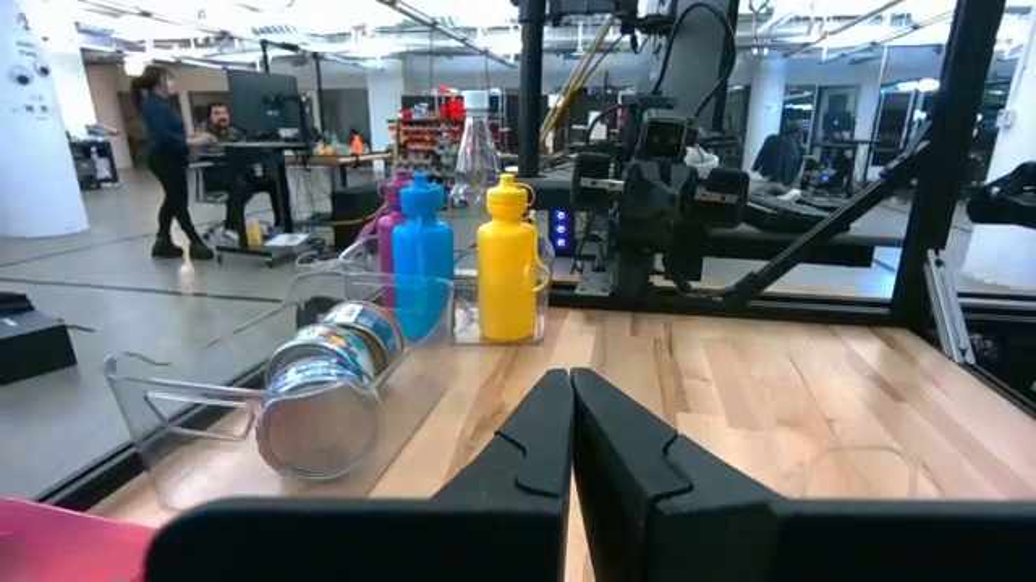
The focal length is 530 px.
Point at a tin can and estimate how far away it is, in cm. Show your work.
Location: (318, 421)
Edges: (307, 478), (331, 357)
Span in pixels = sqrt((331 - 307)^2 + (478 - 357)^2) = 123 px
Physical span ≈ 8.8 cm
Distance = focal length * physical span / span in pixels = 530 * 8.8 / 123 = 37.9 cm
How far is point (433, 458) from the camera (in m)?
0.416
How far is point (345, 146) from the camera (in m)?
4.927
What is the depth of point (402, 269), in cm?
61.8
